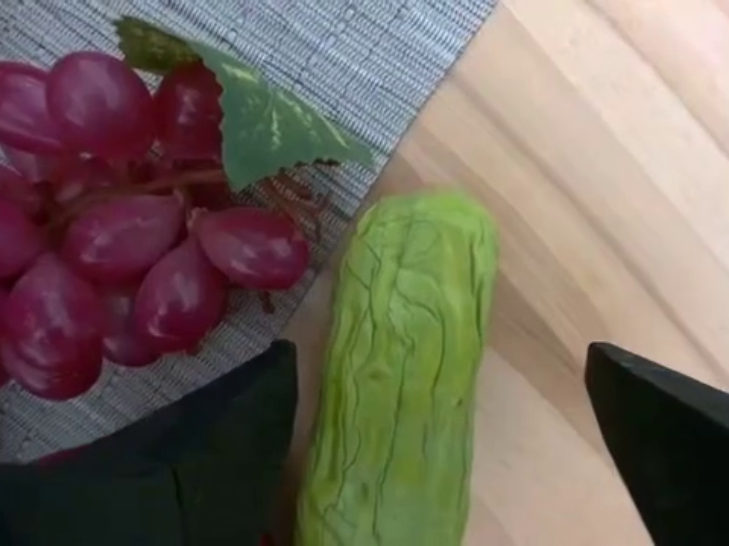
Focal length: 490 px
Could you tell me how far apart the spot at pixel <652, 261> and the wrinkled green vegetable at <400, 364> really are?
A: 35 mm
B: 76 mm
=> B
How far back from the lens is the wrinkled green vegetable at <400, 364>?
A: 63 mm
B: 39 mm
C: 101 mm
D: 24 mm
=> C
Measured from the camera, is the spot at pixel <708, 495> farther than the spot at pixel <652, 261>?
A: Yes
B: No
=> B
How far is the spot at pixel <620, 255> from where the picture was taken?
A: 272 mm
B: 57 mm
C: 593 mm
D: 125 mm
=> D
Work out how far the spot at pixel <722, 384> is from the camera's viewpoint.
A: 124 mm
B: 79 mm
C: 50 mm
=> A
